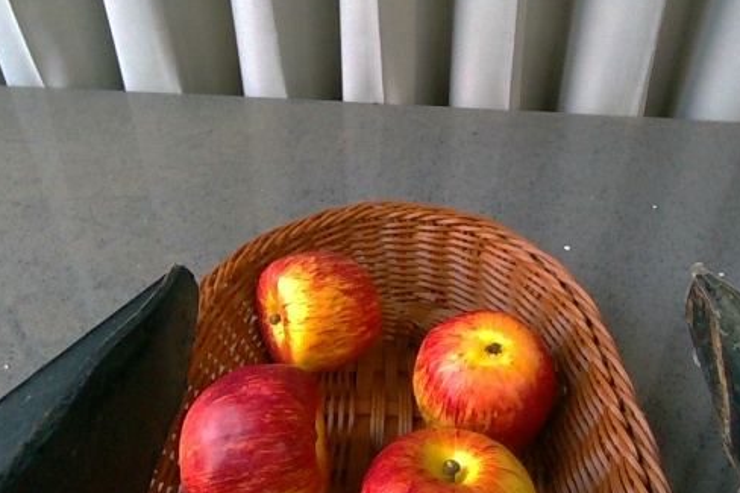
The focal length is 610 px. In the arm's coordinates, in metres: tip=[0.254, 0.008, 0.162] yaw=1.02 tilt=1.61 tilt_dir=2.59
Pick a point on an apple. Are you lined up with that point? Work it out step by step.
Apple: at (252, 460)
Where the gripper would land if it went straight down: below the image
Error right in the image: about -0.056 m
Error up in the image: about 0.074 m
Image right, in the arm's axes = (cos(yaw), sin(yaw)) = (cos(1.02), sin(1.02)) = (0.523, 0.852)
Image up, in the arm's axes = (-sin(yaw), cos(yaw)) = (-0.852, 0.523)
Move = error right * image right + error up * image up = -0.056 * (0.523, 0.852) + 0.074 * (-0.852, 0.523) = (-0.092, -0.009) m
New position = tip + move = (0.254, 0.008) + (-0.092, -0.009) = (0.162, -0.001) m
Distance to move = sqrt((-0.092)^2 + (-0.009)^2) = 0.092 m
Lined up (within 0.02 m)? 0.092 >= 0.02, so no
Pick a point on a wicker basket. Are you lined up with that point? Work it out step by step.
Wicker basket: at (440, 263)
Where the gripper would land if it went straight down: below the image
Error right in the image: about 0.036 m
Error up in the image: about 0.240 m
Image right, in the arm's axes = (cos(yaw), sin(yaw)) = (cos(1.02), sin(1.02)) = (0.523, 0.852)
Image up, in the arm's axes = (-sin(yaw), cos(yaw)) = (-0.852, 0.523)
Move = error right * image right + error up * image up = 0.036 * (0.523, 0.852) + 0.240 * (-0.852, 0.523) = (-0.186, 0.156) m
New position = tip + move = (0.254, 0.008) + (-0.186, 0.156) = (0.068, 0.164) m
Distance to move = sqrt((-0.186)^2 + 0.156^2) = 0.243 m
Lined up (within 0.02 m)? 0.243 >= 0.02, so no
